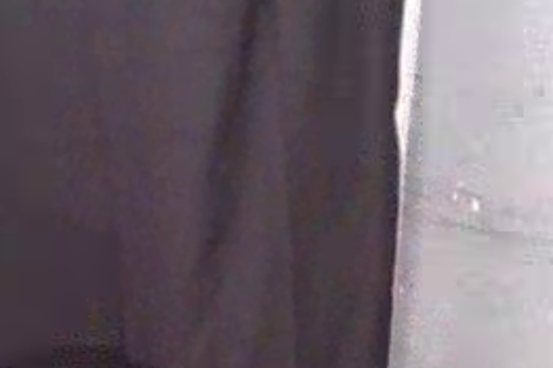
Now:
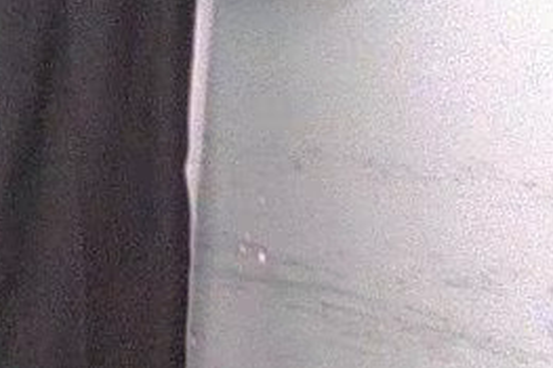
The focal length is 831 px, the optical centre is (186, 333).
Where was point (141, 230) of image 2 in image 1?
[349, 178]
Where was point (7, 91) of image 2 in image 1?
[213, 45]
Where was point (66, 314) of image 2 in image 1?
[272, 263]
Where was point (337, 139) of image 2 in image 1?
out of view
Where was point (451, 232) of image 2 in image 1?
out of view
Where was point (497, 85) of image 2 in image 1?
out of view
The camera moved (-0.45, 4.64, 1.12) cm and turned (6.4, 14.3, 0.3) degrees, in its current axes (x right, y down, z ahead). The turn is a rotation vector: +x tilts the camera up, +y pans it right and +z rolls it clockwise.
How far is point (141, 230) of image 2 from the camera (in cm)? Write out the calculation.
Same point in image 1: (349, 178)
Lens distortion: small
Corrected for the turn = (349, 178) rotated by (-6.4, -14.3, -0.3) degrees = (138, 274)
Shift in y = 274 − 230 = 44 px
Pixels from centre = 274 − 333 = -59 px
Depth = (focal length × move down − pixels from centre × move ahead) / shift = (831 × 4.64 − (-59) × 1.12) / 44 = (3855.84 − (-66.08)) / 44 = 3921.92 / 44 = 89.1 cm
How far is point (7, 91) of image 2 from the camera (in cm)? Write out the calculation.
Same point in image 1: (213, 45)
Lens distortion: small
Corrected for the turn = (213, 45) rotated by (-6.4, -14.3, -0.3) degrees = (4, 141)
Shift in y = 141 − 91 = 50 px
Pixels from centre = 141 − 333 = -192 px
Depth = (focal length × move down − pixels from centre × move ahead) / shift = (831 × 4.64 − (-192) × 1.12) / 50 = (3855.84 − (-215.04)) / 50 = 4070.88 / 50 = 81.4 cm
